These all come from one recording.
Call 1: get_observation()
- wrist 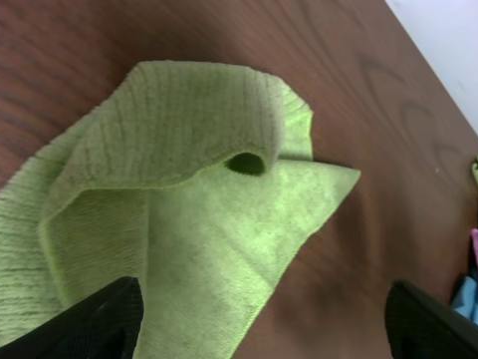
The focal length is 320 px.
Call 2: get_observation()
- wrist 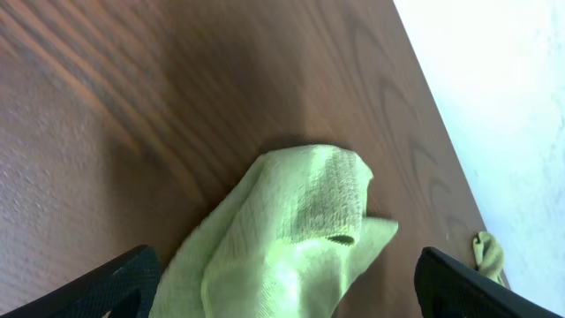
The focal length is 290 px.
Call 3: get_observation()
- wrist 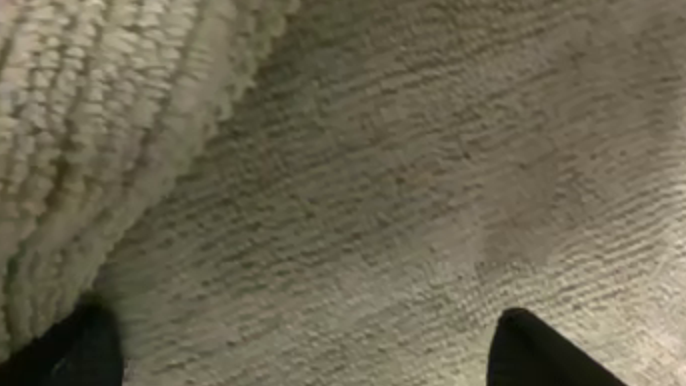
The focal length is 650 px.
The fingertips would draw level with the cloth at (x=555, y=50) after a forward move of 3 centimeters.
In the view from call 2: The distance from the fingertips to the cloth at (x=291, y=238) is 14 centimeters.
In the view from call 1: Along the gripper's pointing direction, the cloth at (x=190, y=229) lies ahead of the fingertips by 11 centimeters.
